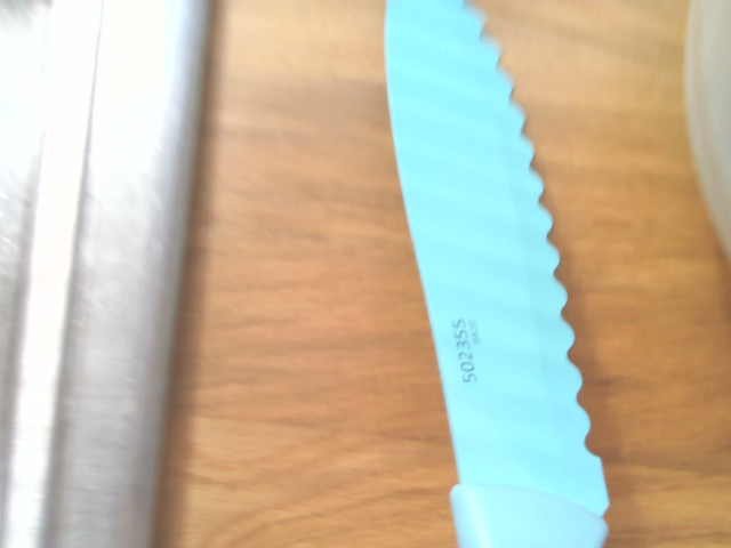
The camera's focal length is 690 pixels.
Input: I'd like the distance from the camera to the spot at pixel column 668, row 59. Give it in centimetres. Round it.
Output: Depth: 22 cm.
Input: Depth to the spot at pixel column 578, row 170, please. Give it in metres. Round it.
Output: I'd say 0.21 m.
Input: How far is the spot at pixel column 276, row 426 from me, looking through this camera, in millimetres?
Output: The spot at pixel column 276, row 426 sits about 208 mm away.
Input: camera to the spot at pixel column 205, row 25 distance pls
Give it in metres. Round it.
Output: Approximately 0.21 m.
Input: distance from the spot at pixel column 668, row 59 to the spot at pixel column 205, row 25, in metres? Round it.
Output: Best guess: 0.14 m.
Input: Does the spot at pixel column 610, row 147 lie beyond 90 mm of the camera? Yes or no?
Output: Yes.
